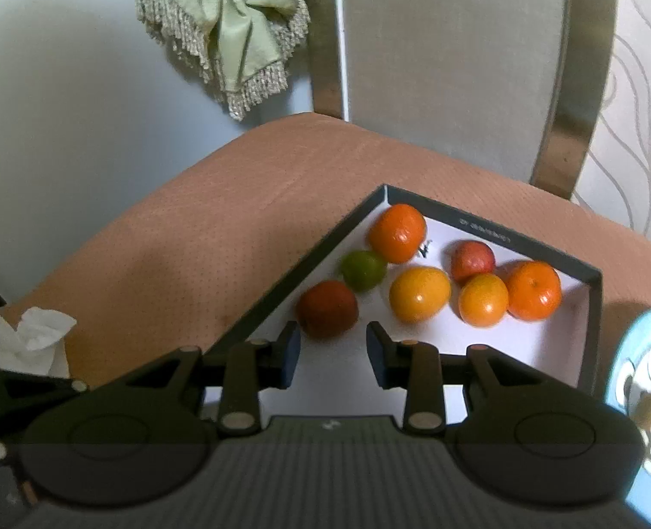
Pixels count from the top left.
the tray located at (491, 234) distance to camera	19.5 centimetres
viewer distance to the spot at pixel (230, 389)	6.8 centimetres
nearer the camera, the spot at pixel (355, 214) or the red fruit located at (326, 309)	The red fruit located at (326, 309)
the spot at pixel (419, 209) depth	22.2 centimetres
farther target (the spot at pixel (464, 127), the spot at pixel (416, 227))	The spot at pixel (464, 127)
